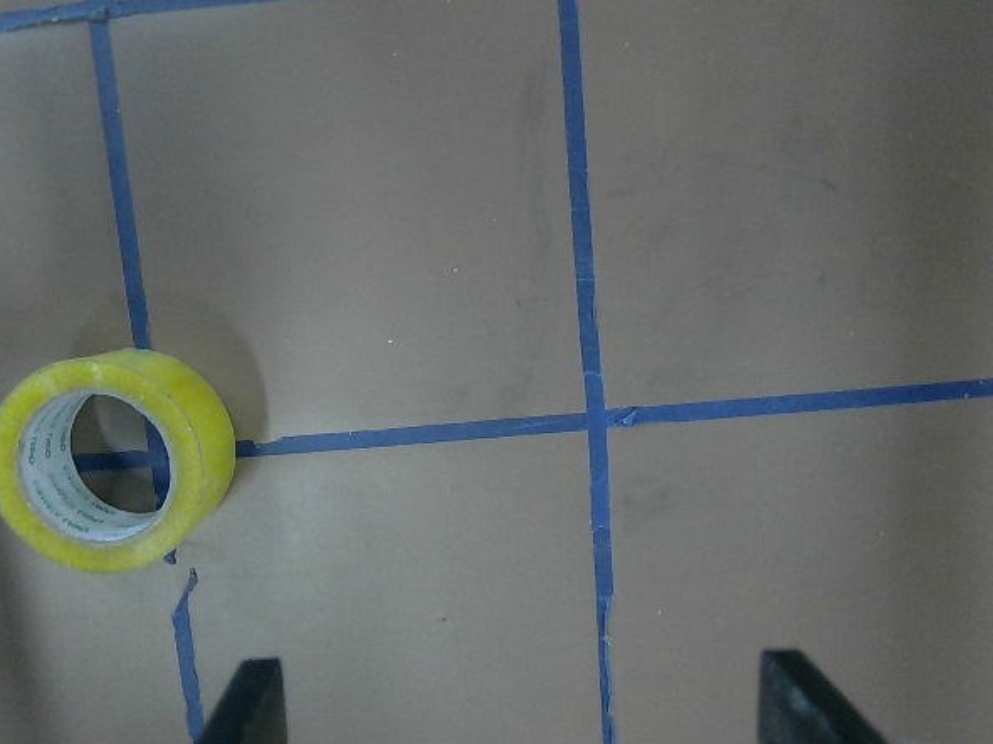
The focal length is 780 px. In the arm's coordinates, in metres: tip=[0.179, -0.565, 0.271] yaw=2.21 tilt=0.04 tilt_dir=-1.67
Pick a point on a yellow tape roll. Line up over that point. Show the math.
Yellow tape roll: pixel (46, 502)
Spot straight below the gripper: (496, 451)
Error right in the picture ~ -0.238 m
Error up in the picture ~ -0.018 m
Picture right, in the arm's axes = (cos(yaw), sin(yaw)) = (cos(2.21), sin(2.21)) = (-0.597, 0.803)
Picture up, in the arm's axes = (-sin(yaw), cos(yaw)) = (-0.803, -0.597)
Move = error right * picture right + error up * picture up = -0.238 * (-0.597, 0.803) + (-0.018) * (-0.803, -0.597) = (0.157, -0.180) m
New position = tip + move = (0.179, -0.565) + (0.157, -0.180) = (0.336, -0.745) m
Length of the move = sqrt(0.157**2 + (-0.180)**2) = 0.239 m
Lined up already (within 0.02 m)? 0.239 >= 0.02, so no
